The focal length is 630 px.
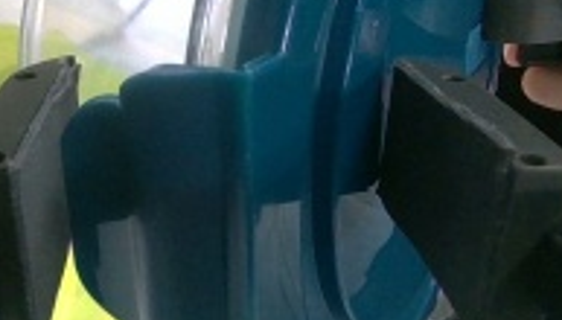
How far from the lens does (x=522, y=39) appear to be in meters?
0.161

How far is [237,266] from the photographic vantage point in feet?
0.302

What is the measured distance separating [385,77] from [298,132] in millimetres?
31

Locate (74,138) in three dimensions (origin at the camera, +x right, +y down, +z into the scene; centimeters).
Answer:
(-3.2, -0.3, 9.4)

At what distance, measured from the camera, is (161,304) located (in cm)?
9.6

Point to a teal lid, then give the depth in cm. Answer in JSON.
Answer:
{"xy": [350, 24], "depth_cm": 10.0}

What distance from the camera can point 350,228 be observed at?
0.118 metres

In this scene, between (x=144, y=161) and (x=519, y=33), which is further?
(x=519, y=33)

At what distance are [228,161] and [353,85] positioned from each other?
28mm

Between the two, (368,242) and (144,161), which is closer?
(144,161)

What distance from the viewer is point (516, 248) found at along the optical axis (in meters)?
0.086

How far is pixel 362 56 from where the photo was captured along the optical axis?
0.348ft

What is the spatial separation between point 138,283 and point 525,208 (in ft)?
0.186

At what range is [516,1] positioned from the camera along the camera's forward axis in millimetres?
157

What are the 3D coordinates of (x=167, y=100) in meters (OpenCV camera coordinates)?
(-0.016, -0.008, 0.085)

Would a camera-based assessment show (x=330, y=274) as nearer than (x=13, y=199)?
No

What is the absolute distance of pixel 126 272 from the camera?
0.103 metres
